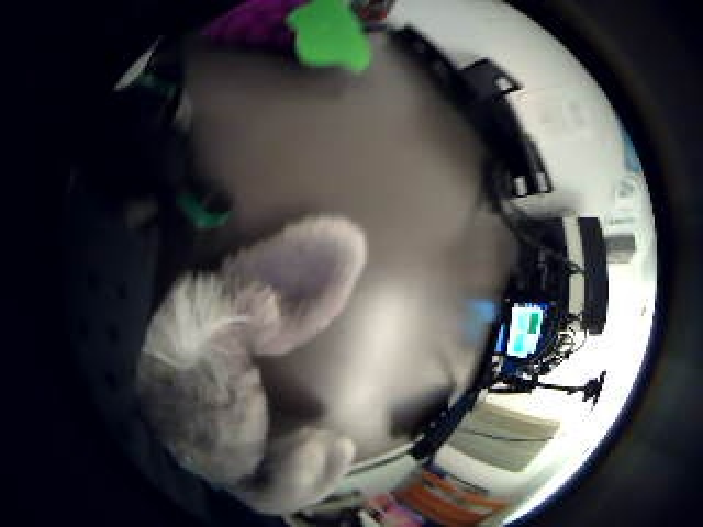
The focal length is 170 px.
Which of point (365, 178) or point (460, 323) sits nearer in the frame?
point (365, 178)

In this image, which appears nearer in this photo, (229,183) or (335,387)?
(229,183)

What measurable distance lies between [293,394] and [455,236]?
6.97 inches

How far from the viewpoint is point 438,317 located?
0.124 meters

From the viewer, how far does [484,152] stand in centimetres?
23.8

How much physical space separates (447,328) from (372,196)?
132mm

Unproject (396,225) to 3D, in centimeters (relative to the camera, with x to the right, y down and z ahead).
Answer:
(2.5, -1.9, 10.3)

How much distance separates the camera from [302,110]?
0.240 ft

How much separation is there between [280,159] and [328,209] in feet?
0.115

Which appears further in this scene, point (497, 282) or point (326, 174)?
point (497, 282)

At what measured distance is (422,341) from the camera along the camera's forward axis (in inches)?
4.49

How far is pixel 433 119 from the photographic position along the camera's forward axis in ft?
0.487

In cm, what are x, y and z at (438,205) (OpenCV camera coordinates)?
(7.0, -4.2, 13.1)

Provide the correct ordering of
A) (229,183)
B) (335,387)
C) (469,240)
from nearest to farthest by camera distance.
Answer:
1. (229,183)
2. (335,387)
3. (469,240)

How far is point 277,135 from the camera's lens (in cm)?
6.7

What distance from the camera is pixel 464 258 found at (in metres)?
0.153

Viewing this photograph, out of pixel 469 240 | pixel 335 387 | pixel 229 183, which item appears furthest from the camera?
pixel 469 240

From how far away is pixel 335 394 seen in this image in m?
0.079

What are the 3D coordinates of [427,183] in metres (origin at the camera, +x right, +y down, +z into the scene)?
(0.058, -0.059, 0.125)

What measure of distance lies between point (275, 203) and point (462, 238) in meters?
0.167

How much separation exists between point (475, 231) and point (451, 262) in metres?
0.076

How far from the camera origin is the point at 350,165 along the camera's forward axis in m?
0.088

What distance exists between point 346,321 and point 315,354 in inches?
0.94
